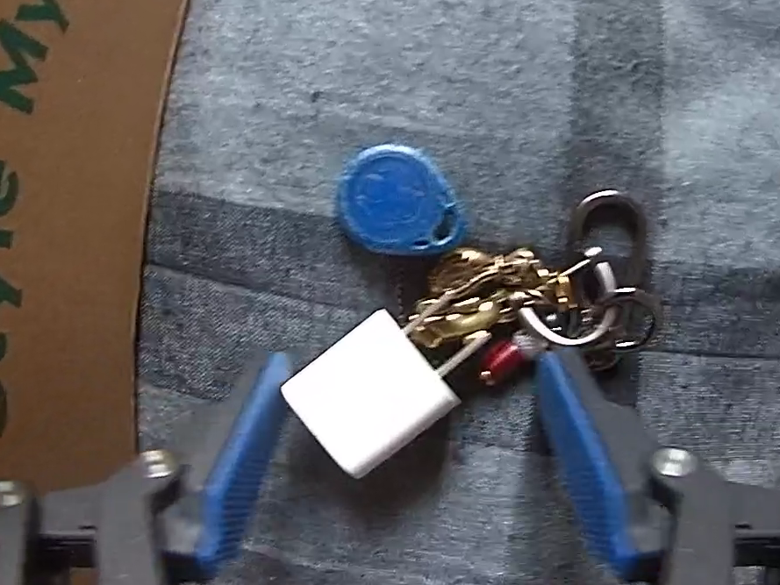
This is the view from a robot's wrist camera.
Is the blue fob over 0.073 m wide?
no
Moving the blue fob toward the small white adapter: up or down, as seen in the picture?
down
